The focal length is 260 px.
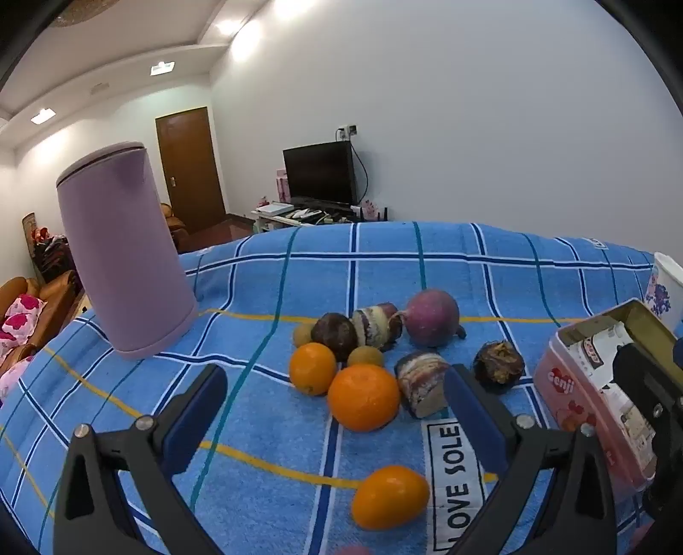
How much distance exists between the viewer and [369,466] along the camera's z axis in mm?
134

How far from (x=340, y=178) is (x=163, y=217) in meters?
1.554

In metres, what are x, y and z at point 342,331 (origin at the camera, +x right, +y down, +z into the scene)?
(0.007, 0.033, 0.217)

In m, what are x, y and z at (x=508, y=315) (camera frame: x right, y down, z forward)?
(0.186, 0.024, 0.232)

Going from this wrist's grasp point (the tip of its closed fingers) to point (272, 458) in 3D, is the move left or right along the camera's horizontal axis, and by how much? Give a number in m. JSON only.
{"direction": "left", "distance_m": 0.039}

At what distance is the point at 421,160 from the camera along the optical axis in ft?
4.197

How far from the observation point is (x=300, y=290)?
287 mm

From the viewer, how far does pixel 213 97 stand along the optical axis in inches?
116.37

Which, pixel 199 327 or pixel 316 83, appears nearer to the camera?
pixel 199 327

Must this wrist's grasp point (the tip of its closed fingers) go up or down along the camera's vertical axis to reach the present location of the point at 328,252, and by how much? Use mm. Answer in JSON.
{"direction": "up", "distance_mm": 82}

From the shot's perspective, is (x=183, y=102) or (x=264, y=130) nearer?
(x=264, y=130)

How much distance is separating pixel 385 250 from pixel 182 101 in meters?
4.608

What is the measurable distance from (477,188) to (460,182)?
103 mm

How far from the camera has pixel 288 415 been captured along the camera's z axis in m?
0.171

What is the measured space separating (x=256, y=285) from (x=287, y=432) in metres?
0.188

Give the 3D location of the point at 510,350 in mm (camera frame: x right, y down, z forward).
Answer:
(137, 45, 165)

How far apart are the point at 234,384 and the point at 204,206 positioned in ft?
14.350

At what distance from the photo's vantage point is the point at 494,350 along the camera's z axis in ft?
0.563

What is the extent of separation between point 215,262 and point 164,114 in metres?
4.370

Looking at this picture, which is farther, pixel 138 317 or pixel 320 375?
pixel 138 317

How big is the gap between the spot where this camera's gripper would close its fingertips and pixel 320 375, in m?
0.056

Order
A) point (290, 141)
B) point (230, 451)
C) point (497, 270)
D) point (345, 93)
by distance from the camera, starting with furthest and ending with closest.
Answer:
point (290, 141), point (345, 93), point (497, 270), point (230, 451)

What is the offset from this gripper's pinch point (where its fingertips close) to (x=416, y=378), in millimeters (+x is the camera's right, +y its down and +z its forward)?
(53, 20, 23)

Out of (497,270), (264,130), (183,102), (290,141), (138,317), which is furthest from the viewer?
(183,102)

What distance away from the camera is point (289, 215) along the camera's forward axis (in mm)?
1972

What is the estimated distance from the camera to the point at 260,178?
2760 mm

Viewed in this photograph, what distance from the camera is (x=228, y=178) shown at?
11.629 ft
